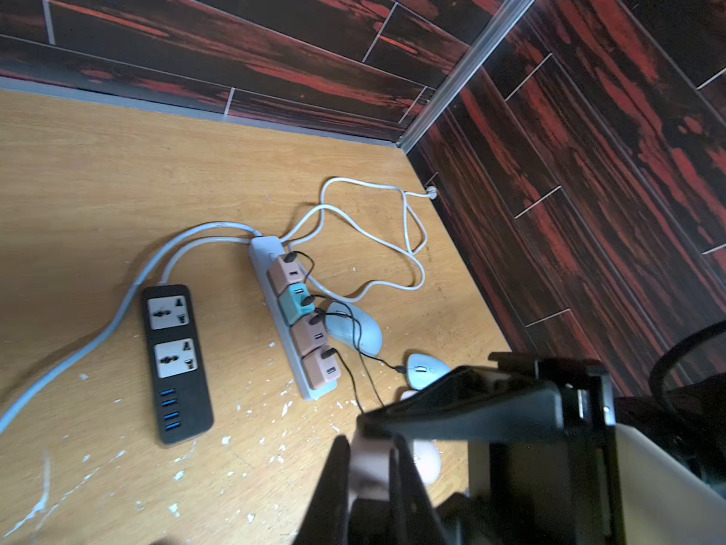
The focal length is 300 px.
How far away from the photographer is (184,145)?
1.576ft

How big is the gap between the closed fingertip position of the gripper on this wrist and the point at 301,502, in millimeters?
338

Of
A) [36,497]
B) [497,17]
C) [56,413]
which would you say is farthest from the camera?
[497,17]

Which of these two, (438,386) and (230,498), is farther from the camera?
(230,498)

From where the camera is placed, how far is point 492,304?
2.627ft

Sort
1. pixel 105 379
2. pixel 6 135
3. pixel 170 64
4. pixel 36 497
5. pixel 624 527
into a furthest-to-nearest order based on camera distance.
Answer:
1. pixel 170 64
2. pixel 6 135
3. pixel 105 379
4. pixel 36 497
5. pixel 624 527

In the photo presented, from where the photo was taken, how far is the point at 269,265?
1.442 feet

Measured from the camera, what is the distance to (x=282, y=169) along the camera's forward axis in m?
0.580

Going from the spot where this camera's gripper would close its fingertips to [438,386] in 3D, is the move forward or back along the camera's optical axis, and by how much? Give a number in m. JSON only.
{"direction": "forward", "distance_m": 0.060}

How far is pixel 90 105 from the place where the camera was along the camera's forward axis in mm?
422

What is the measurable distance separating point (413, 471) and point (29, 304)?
0.409 meters

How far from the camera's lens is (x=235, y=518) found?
31.7 cm

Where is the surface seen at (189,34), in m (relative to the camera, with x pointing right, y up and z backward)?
(-0.245, 0.314, -0.435)

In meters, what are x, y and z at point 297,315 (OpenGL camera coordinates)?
(-0.081, -0.052, -0.385)

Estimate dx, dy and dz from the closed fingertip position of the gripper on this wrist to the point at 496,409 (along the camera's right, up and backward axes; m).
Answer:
(0.052, 0.001, -0.025)

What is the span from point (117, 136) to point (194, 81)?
148 mm

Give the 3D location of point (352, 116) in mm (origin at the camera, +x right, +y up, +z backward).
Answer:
(-23, 347, -731)

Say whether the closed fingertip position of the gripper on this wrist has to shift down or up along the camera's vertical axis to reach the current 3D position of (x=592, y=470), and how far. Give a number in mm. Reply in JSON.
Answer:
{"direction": "down", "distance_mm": 23}

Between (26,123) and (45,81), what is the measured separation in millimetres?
83

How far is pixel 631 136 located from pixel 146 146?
2.705ft

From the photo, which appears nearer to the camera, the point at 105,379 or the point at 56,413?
the point at 56,413

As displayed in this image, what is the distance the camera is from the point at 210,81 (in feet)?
1.657

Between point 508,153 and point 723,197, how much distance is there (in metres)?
0.366

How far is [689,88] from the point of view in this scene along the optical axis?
1.676 feet

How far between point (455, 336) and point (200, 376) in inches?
19.39

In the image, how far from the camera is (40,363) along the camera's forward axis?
0.944 feet

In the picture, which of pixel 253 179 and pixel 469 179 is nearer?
pixel 253 179
